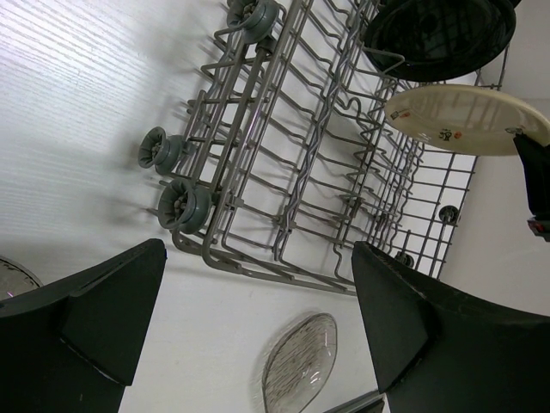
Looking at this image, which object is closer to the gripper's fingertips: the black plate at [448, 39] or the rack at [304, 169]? rack
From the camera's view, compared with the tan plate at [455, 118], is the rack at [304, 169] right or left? left
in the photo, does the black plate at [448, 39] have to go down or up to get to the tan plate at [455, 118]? down
